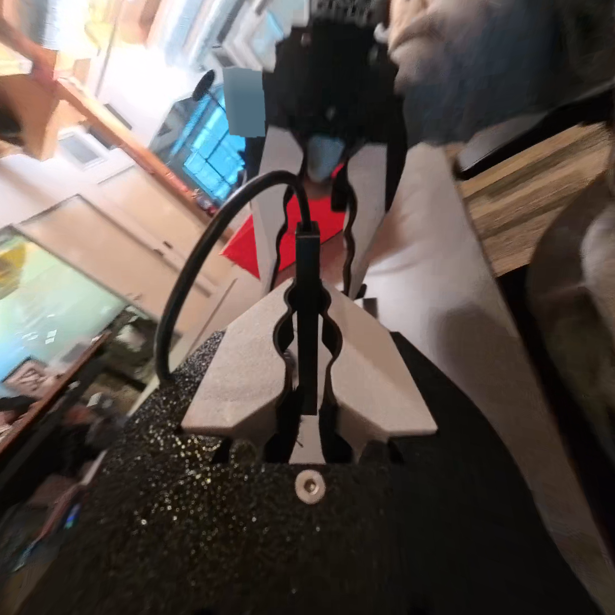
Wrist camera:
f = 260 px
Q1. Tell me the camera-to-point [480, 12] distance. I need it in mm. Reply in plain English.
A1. About 171 millimeters from the camera.

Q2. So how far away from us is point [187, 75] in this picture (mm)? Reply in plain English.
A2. Roughly 4374 millimeters.

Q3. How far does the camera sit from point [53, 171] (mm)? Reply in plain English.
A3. About 3597 millimeters.

